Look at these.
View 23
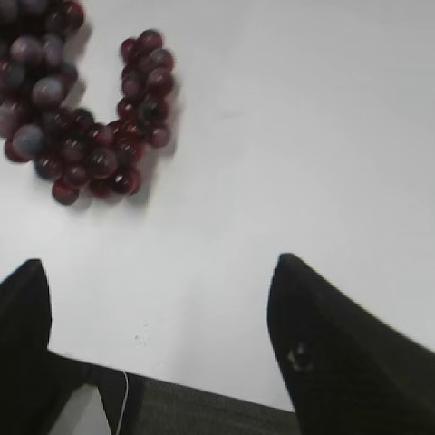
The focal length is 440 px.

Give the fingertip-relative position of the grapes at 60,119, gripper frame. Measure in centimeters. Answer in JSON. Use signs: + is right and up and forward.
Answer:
{"right_cm": -5.6, "up_cm": 0.9, "forward_cm": 15.7}
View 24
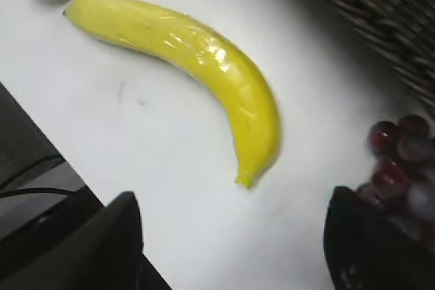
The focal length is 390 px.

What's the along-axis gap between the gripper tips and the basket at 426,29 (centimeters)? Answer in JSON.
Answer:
{"estimate_cm": 14.2}
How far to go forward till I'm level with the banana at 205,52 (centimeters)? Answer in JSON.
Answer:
{"estimate_cm": 14.2}
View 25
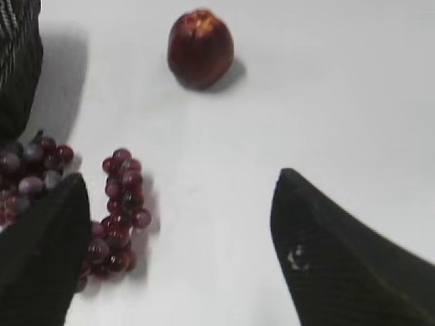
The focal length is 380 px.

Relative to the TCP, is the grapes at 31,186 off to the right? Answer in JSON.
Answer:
{"estimate": false}
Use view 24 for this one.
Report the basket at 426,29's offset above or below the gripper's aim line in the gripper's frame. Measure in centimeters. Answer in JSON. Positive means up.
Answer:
{"up_cm": 3.7}
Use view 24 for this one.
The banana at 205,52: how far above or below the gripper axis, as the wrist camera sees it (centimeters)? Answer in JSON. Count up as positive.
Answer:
{"up_cm": 2.4}
